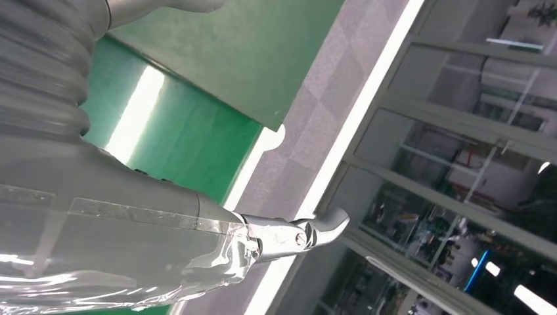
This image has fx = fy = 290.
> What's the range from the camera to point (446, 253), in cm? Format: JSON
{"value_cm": 276.7}
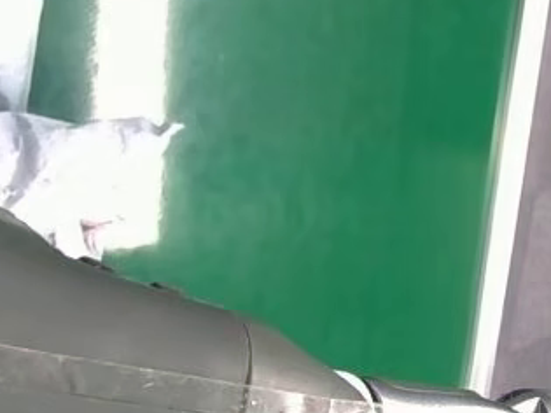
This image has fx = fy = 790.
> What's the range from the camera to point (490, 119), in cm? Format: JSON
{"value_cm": 77.7}
